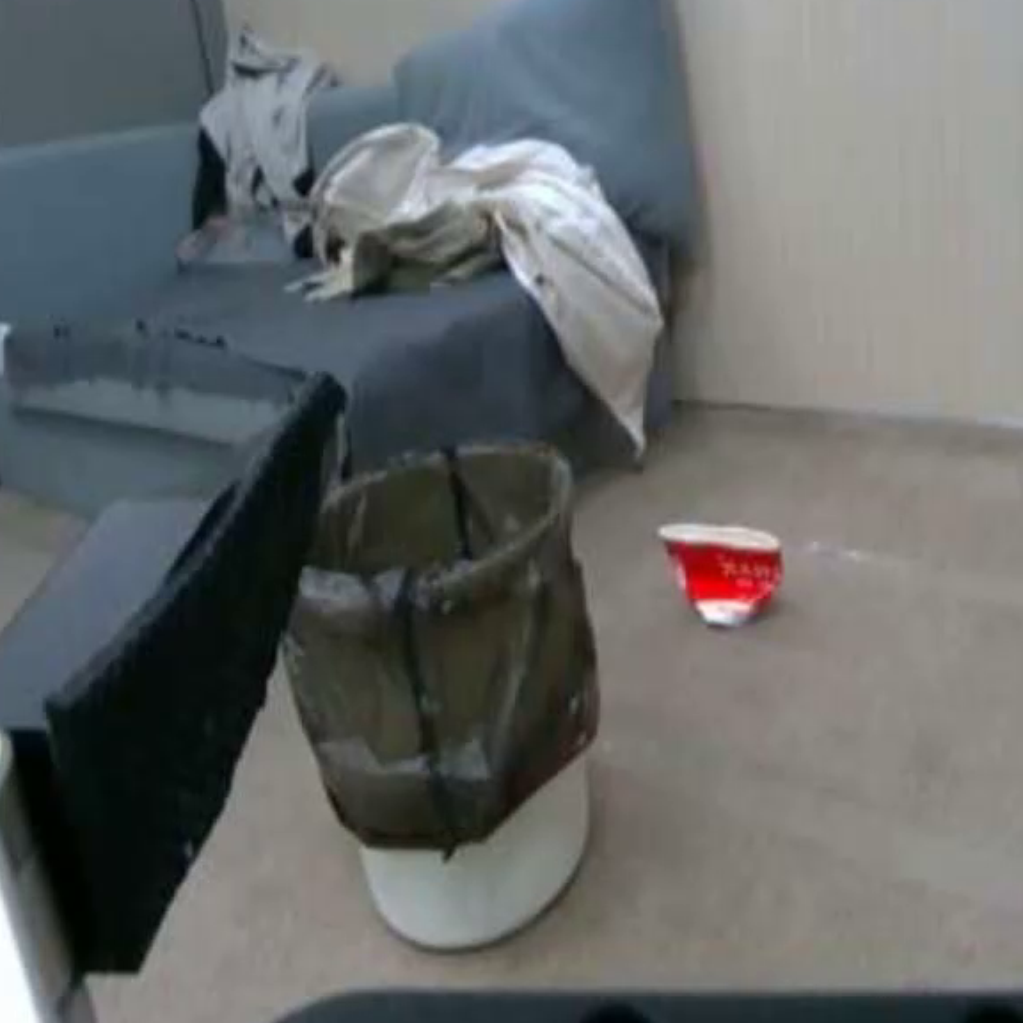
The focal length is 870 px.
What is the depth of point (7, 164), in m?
1.824
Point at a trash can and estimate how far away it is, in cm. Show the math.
Pixel: (439, 643)
Endpoints: (300, 719), (595, 678)
Apparent size = √((595 − 300)² + (719 − 678)²) = 298 px
Actual size ≈ 22.4 cm
Depth = focal length × actual size / apparent size = 870 × 22.4 / 298 = 65.4 cm
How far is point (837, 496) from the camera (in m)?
1.282
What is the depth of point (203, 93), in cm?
223.8
